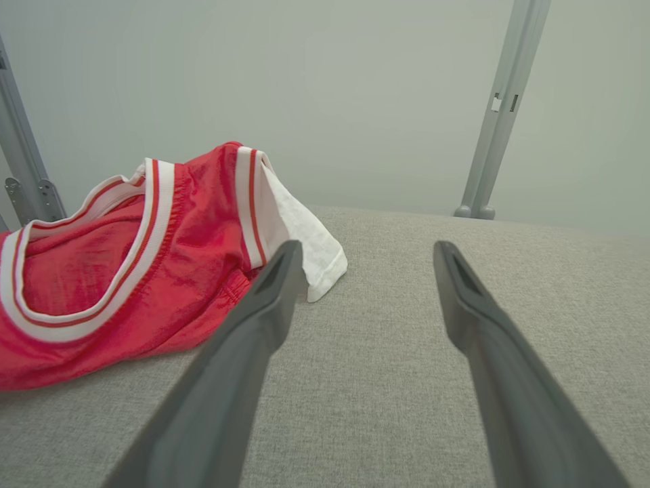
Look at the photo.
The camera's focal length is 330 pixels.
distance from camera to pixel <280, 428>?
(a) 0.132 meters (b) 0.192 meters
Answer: b
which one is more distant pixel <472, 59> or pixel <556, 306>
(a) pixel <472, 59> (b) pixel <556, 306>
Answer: a
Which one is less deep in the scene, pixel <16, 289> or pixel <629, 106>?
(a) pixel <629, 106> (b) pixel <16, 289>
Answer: b
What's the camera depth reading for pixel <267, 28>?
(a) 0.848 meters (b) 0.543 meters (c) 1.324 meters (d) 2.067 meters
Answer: b
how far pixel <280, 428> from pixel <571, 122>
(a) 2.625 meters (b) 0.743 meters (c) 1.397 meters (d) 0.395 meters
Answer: b
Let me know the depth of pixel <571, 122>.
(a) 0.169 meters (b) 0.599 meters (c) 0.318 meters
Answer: b
